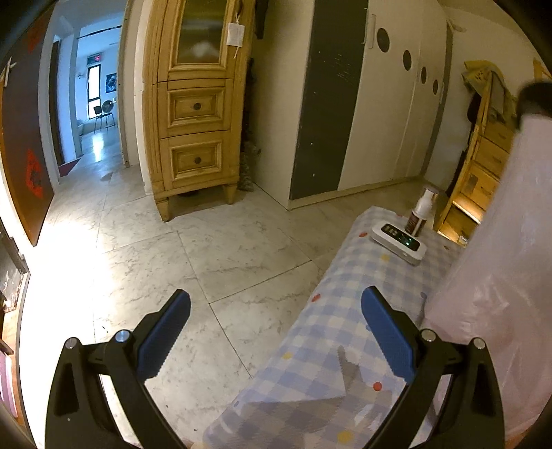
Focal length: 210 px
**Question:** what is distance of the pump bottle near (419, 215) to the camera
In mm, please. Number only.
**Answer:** 307

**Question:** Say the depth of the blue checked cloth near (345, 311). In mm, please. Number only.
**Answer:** 210

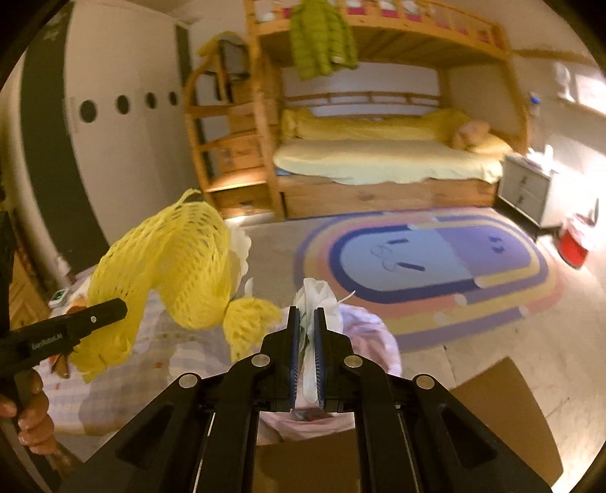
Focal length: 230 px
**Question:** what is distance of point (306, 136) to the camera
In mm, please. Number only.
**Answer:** 1862

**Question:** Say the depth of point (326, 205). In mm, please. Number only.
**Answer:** 1348

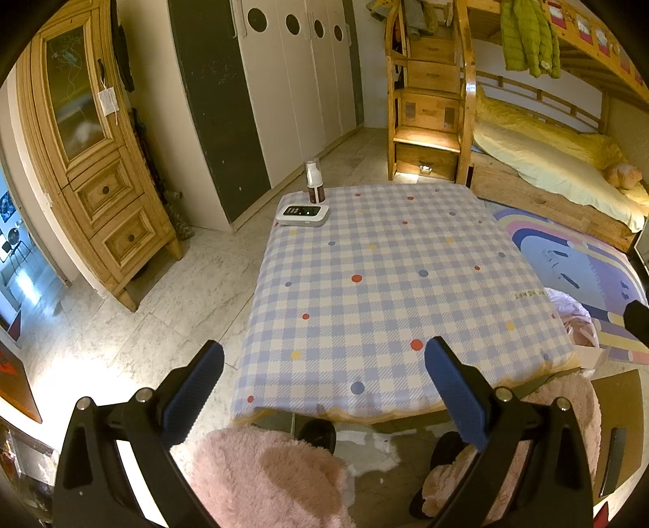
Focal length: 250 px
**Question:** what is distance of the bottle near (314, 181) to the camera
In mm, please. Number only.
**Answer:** 478

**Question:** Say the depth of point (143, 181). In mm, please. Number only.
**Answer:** 819

